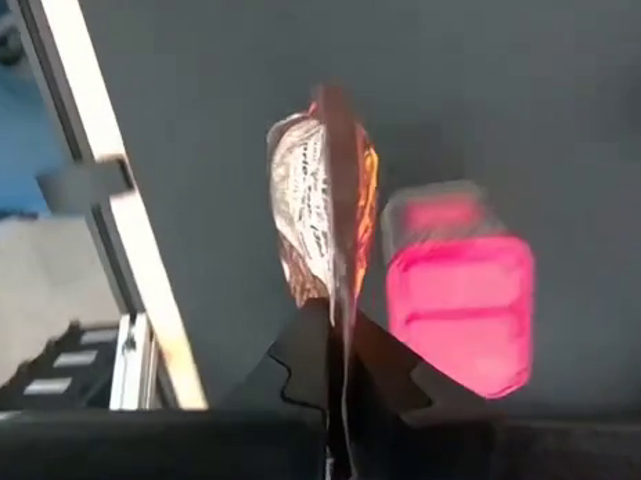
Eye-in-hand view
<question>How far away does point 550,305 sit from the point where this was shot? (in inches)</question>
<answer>I'd estimate 9.9 inches.</answer>
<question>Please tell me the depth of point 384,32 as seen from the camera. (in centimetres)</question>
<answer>It's roughly 21.2 centimetres from the lens.</answer>
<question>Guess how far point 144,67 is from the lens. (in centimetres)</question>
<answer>Around 22.8 centimetres.</answer>
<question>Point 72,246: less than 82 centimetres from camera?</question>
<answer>No</answer>
